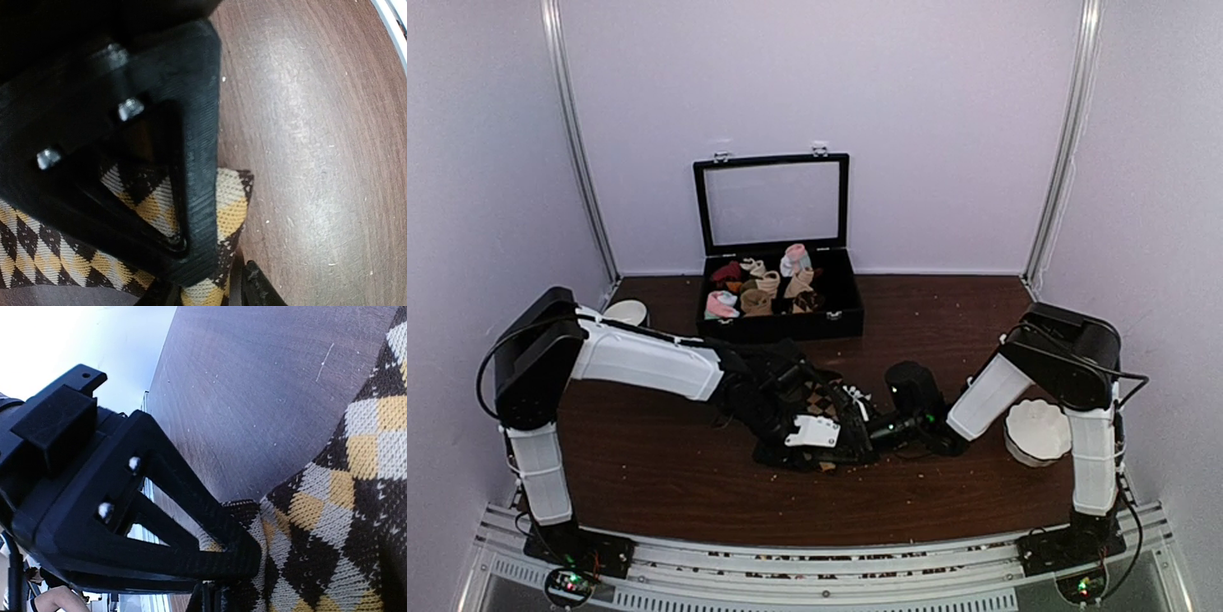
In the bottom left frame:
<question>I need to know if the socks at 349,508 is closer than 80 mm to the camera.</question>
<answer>yep</answer>
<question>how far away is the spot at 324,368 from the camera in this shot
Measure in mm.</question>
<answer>76 mm</answer>
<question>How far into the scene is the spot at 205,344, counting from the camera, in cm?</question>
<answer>21.5 cm</answer>
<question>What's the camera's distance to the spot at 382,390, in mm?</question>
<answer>49 mm</answer>
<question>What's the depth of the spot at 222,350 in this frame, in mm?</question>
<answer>172 mm</answer>
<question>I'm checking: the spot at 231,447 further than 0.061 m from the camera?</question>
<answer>yep</answer>
